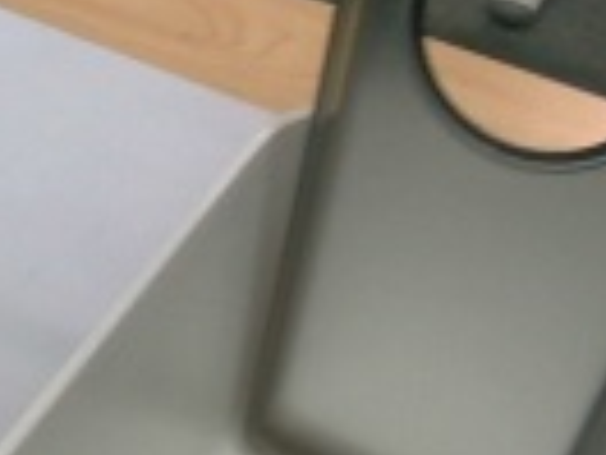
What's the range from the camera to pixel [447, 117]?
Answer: Pixel [447, 117] sits about 0.21 meters away.
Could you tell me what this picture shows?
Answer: It is a blurry close-up of a smooth grey object with a dark-rimmed round opening, beside a pale surface with light wood behind it.
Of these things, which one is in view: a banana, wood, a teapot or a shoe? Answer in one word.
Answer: Wood
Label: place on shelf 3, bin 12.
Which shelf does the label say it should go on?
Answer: It should go on shelf 3.
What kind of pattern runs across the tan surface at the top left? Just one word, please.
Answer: Woodgrain
